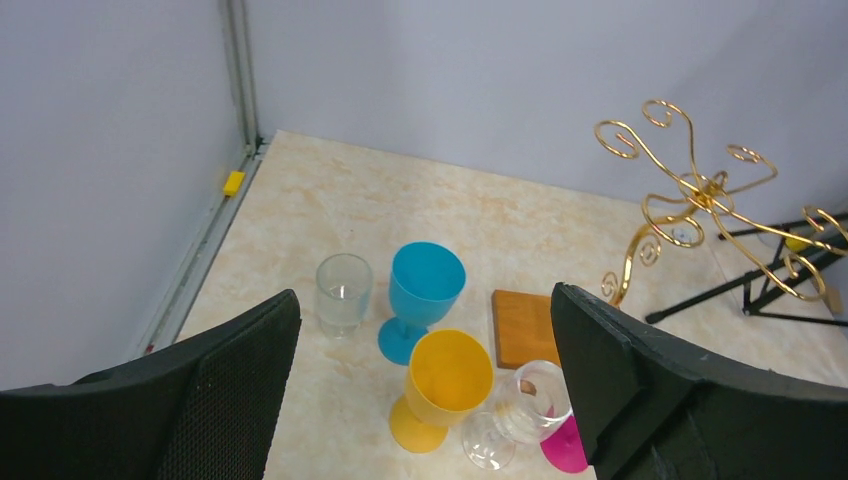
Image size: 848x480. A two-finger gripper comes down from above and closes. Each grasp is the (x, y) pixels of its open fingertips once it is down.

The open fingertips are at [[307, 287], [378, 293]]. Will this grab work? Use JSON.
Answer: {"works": true}

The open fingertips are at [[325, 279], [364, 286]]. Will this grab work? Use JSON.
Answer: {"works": false, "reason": "too_narrow"}

